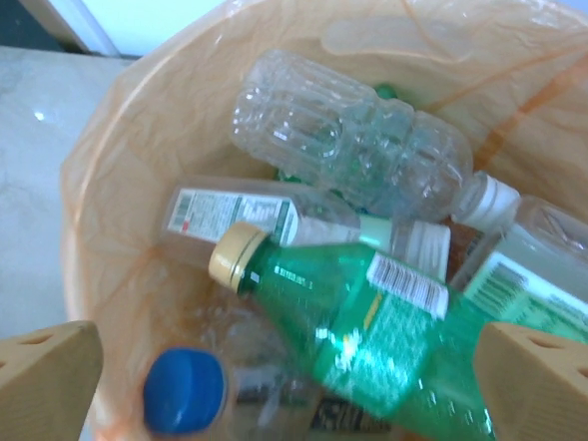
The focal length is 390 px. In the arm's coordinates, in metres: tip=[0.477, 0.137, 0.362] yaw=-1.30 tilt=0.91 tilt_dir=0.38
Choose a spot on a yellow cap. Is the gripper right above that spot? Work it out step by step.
Yellow cap: pixel (238, 245)
Spot straight below the gripper: (310, 356)
Error right in the picture: about -0.030 m
Error up in the picture: about 0.045 m
Picture right, in the arm's axes = (cos(yaw), sin(yaw)) = (cos(-1.30), sin(-1.30)) = (0.267, -0.964)
Picture up, in the arm's axes = (-sin(yaw), cos(yaw)) = (0.964, 0.267)
Move = error right * picture right + error up * picture up = -0.030 * (0.267, -0.964) + 0.045 * (0.964, 0.267) = (0.035, 0.041) m
New position = tip + move = (0.477, 0.137) + (0.035, 0.041) = (0.512, 0.178) m
Distance to move = sqrt(0.035^2 + 0.041^2) = 0.054 m
Lined up (within 0.02 m)? 0.054 >= 0.02, so no
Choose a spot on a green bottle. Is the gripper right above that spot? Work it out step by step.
Green bottle: pixel (379, 331)
Spot straight below the gripper: (310, 356)
Error right in the picture: about 0.026 m
Error up in the picture: about 0.007 m
Picture right, in the arm's axes = (cos(yaw), sin(yaw)) = (cos(-1.30), sin(-1.30)) = (0.267, -0.964)
Picture up, in the arm's axes = (-sin(yaw), cos(yaw)) = (0.964, 0.267)
Move = error right * picture right + error up * picture up = 0.026 * (0.267, -0.964) + 0.007 * (0.964, 0.267) = (0.014, -0.023) m
New position = tip + move = (0.477, 0.137) + (0.014, -0.023) = (0.491, 0.114) m
Distance to move = sqrt(0.014^2 + (-0.023)^2) = 0.027 m
Lined up (within 0.02 m)? 0.027 >= 0.02, so no
